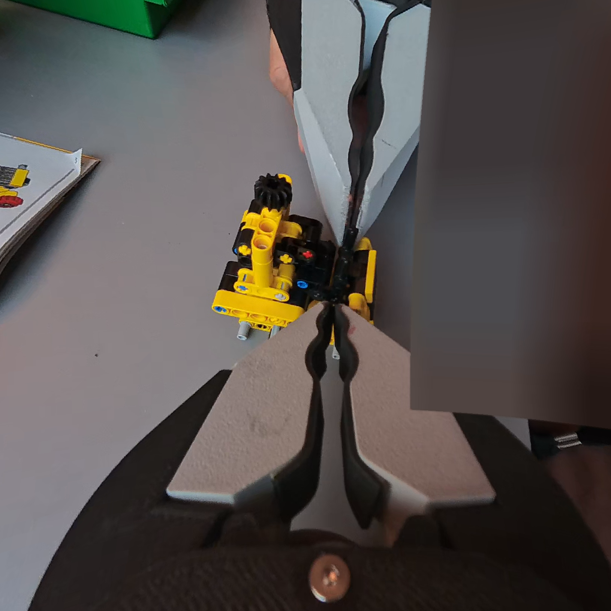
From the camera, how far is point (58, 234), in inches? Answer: Its depth is about 7.8 in.
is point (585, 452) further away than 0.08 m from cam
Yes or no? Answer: Yes.
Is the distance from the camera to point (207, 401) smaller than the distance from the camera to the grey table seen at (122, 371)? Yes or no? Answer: Yes.
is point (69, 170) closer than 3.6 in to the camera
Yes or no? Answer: No.
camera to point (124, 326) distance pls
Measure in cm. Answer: It's about 17.5 cm away.
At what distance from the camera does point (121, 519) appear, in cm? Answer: Depth: 6.0 cm.
